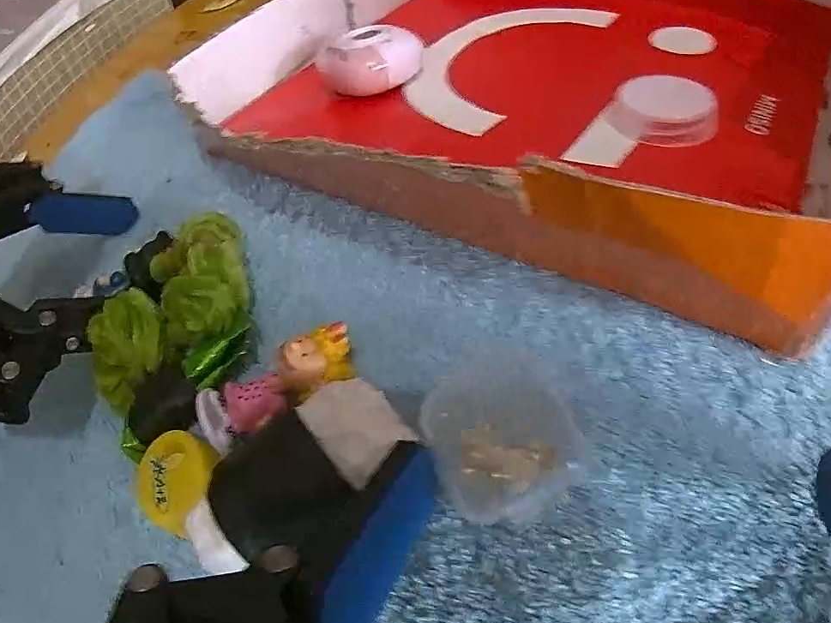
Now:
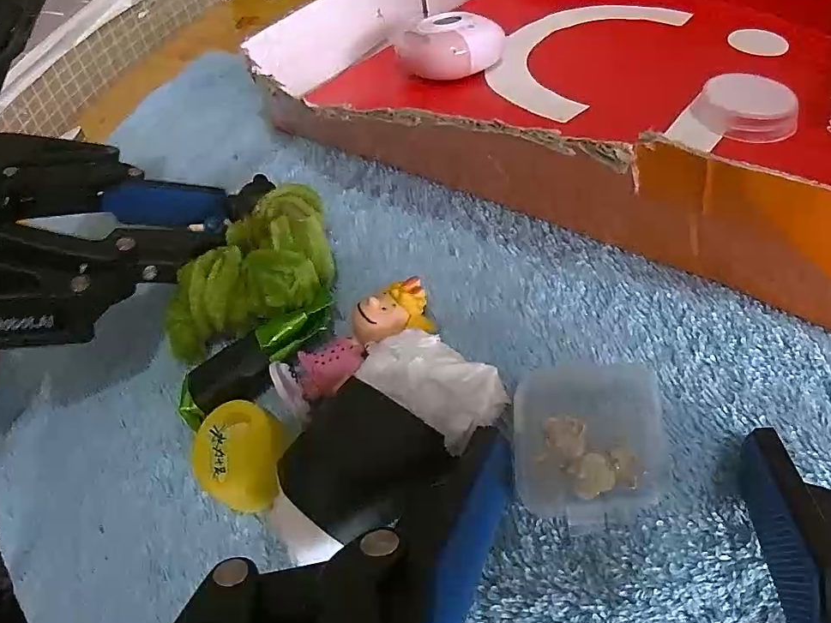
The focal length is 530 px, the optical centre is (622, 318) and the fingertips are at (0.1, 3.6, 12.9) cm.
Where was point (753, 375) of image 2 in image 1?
[659, 390]
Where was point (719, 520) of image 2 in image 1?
[625, 537]
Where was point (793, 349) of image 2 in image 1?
[701, 362]
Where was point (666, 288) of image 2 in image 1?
[574, 304]
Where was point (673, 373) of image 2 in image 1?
[579, 390]
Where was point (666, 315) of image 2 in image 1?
[573, 332]
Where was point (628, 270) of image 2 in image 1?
[536, 286]
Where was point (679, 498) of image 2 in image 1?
[583, 516]
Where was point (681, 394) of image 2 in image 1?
[586, 411]
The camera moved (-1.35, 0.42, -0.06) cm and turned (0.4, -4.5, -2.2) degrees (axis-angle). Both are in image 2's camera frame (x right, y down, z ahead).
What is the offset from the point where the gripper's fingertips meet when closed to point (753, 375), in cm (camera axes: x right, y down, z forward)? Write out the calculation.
Match in image 1: (659, 390)
Lens distortion: small
Without the rotation = (659, 390) rotated by (-0.4, 4.5, 2.2) degrees = (698, 397)
Parallax in x = 698 - 753 = -55 px
Pixels from centre = 698 - 622 = 76 px
Depth = (focal length * move right - pixels from centre * move ahead) / parallax = (530 * (-1.35) - 76 * (-0.06)) / (-55) = (-715.5 - (-4.56)) / (-55) = -710.94 / (-55) = 12.9 cm
Right of the camera = (x - centre x) * depth / focal length = (753 - 622) * 12.9 / 530 = 3.2 cm
Down from the camera = (y - centre y) * depth / focal length = (375 - 318) * 12.9 / 530 = 1.4 cm
Offset = (right, down, depth) - fingertips = (3.2, 1.4, 12.9) - (0.1, 3.6, 12.9) = (3.1, -2.2, 0.0) cm
Is that point where the fingertips would close? no
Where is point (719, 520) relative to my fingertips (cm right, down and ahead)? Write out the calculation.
Match in image 1: (625, 537)
Lens distortion: too large to triangulate
Depth by eye ≈ 11.0 cm
Right of the camera ≈ 2.2 cm
Down from the camera ≈ 4.5 cm
Offset = (right, down, depth) - fingertips = (2.2, 4.5, 11.0) - (0.1, 3.6, 12.9) = (2.1, 0.9, -1.9) cm
Is that point where the fingertips would close? maybe
